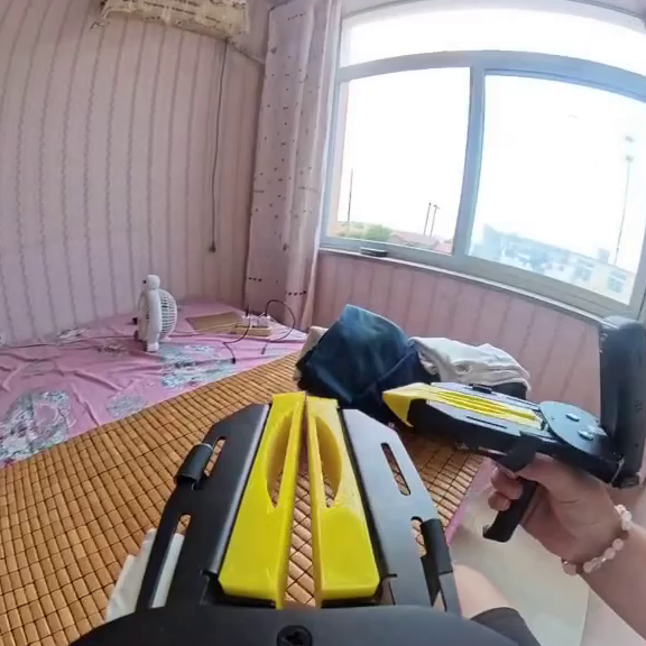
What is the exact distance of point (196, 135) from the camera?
2.10m

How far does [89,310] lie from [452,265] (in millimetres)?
2354

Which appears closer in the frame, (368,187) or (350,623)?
(350,623)

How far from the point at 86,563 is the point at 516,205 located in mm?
2322

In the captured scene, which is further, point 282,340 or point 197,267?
point 197,267

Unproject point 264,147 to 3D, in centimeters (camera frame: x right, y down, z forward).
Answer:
(-44.7, -143.3, 236.6)

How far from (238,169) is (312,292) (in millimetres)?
1201

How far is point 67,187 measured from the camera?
5.061ft

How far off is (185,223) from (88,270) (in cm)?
79.2

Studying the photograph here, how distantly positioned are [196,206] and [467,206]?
1.88 metres

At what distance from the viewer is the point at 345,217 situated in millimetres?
2417

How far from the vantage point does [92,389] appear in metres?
1.03

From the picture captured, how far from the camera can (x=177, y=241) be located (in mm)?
2216

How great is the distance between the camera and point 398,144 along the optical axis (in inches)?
79.88

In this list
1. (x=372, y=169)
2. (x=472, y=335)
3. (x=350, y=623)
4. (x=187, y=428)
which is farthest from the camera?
(x=372, y=169)

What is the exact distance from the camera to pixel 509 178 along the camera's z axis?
1.60m

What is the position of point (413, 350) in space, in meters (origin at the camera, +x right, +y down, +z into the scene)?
(0.283, 0.079, 0.969)

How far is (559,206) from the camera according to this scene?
144.1 cm

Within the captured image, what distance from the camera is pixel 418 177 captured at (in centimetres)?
198.7

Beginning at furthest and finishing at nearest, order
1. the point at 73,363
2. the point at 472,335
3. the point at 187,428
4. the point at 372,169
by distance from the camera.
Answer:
the point at 372,169 > the point at 472,335 > the point at 73,363 > the point at 187,428

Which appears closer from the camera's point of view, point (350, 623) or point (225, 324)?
point (350, 623)

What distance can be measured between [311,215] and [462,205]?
101.4cm

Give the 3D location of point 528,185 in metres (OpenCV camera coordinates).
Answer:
(1.159, -0.839, 1.536)
